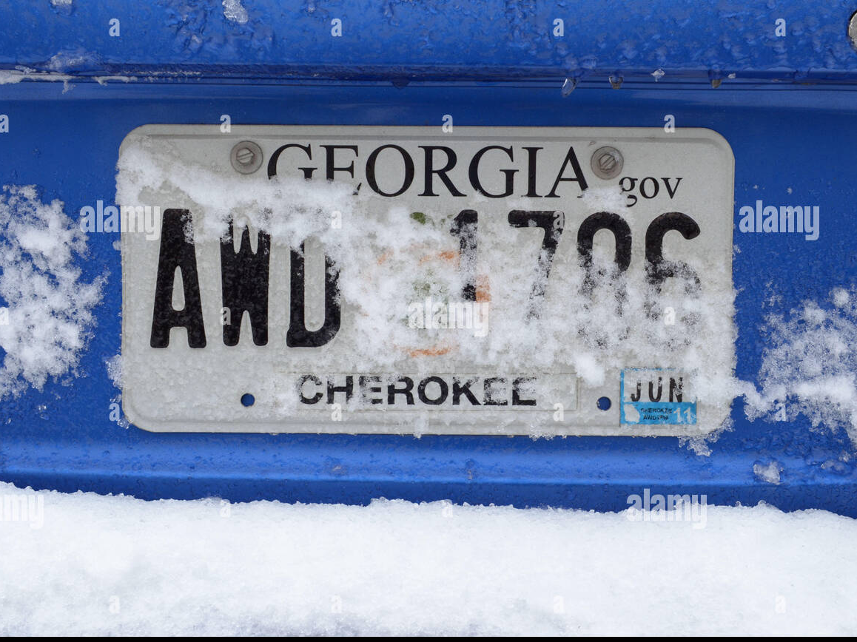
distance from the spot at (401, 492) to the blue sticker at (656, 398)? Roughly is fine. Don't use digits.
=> Five inches.
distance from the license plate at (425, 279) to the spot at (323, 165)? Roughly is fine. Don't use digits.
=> Three inches.
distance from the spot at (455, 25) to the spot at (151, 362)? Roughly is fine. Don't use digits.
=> Nine inches.
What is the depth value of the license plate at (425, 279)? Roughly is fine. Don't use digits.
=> Twenty-one inches.
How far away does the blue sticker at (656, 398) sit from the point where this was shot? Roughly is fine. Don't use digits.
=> Twenty-one inches.
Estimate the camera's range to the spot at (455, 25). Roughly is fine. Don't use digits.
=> Eighteen inches.
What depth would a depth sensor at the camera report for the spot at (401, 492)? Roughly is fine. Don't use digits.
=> Twenty-one inches.
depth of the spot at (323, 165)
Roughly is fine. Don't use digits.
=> Twenty-one inches.
